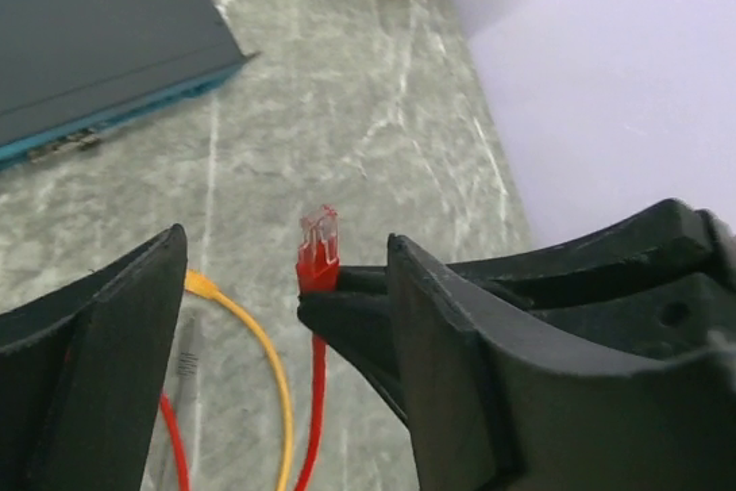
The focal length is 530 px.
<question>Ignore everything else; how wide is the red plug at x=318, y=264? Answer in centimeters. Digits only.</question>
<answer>1.3</answer>
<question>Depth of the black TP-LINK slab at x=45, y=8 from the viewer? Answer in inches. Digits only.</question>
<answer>11.9</answer>
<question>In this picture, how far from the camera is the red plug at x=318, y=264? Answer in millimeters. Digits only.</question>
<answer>175</answer>
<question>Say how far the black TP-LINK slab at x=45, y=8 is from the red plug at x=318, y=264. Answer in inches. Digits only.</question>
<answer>9.3</answer>
